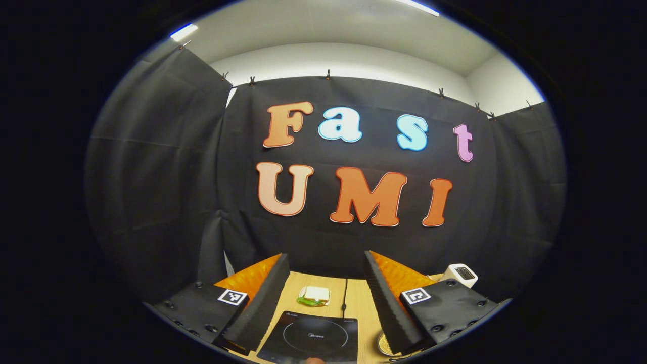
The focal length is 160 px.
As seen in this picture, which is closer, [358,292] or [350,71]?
[358,292]

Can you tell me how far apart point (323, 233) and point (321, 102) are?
2.777 ft

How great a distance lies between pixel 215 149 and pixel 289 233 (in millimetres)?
728

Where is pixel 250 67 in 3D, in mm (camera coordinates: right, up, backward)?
(-559, 996, -838)

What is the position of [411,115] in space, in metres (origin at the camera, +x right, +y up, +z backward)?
(0.488, 0.432, -0.739)

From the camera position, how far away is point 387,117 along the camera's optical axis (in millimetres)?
772

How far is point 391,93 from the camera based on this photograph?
762 mm

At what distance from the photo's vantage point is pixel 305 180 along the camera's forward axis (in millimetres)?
846

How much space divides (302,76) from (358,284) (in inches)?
55.62

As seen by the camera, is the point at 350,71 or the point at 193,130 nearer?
the point at 193,130

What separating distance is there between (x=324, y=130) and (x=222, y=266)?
3.740 feet

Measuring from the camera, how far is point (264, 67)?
840 millimetres

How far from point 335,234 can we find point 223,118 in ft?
3.50

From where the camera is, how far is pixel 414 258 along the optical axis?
0.71 metres

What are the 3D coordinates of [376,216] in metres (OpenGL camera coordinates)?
(0.265, -0.192, -0.776)

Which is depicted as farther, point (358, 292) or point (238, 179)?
point (238, 179)

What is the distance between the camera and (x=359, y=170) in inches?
31.27

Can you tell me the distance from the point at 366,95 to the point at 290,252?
114.0 centimetres

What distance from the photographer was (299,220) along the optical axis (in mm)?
853

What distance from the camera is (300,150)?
2.821ft

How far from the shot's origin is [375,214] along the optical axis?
78.0 centimetres
